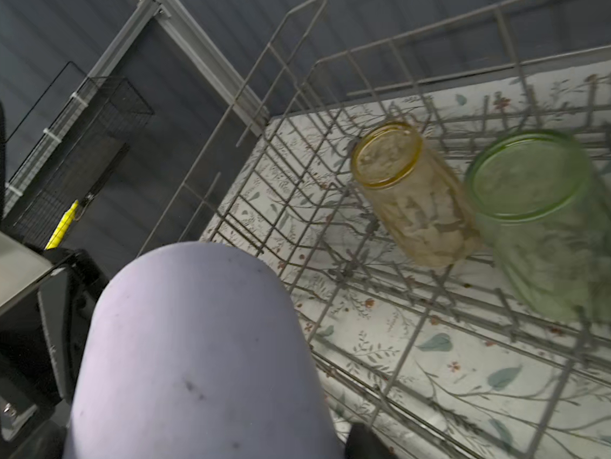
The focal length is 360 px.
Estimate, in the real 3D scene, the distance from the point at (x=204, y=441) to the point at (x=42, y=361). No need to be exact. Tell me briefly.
Roughly 20 centimetres in a straight line.

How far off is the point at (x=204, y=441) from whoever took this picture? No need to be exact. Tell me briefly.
Close to 7 centimetres.

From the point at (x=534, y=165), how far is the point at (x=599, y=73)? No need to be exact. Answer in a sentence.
My estimate is 32 centimetres.

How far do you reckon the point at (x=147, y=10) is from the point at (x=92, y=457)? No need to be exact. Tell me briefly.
Straight line: 87 centimetres.

